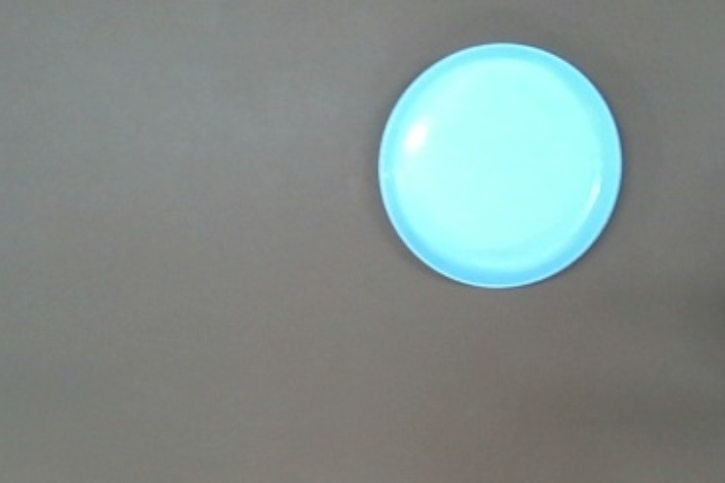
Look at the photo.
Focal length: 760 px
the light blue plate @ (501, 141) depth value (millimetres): 590
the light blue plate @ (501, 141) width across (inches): 7.3
